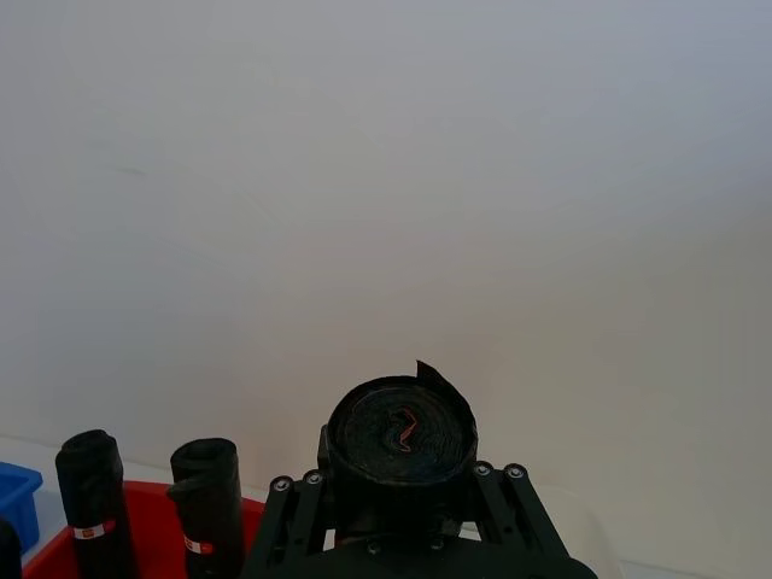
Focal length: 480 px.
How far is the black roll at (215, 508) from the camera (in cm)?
34.3
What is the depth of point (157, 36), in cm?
42.2
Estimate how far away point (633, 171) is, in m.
0.377
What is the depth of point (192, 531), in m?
0.355
